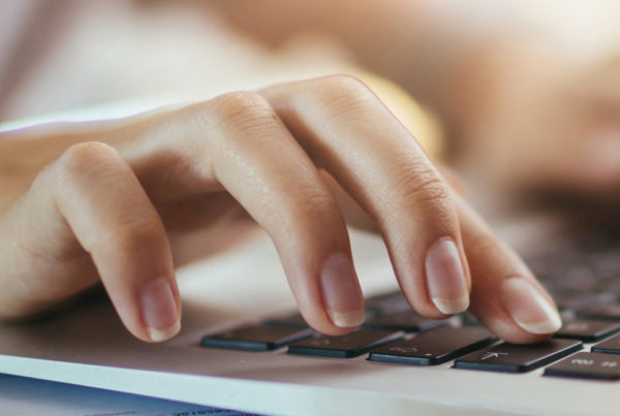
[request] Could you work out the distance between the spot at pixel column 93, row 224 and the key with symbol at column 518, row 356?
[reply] Approximately 7.0 cm.
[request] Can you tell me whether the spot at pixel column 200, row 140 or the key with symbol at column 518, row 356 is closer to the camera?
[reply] The key with symbol at column 518, row 356.
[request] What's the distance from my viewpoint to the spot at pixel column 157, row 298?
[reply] Approximately 14.5 cm.
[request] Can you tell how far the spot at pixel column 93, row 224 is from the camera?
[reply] Approximately 15.3 cm.
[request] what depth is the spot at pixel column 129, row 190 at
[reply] Approximately 15.7 cm.
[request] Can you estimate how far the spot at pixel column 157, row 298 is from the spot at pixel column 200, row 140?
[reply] Approximately 3.4 cm.
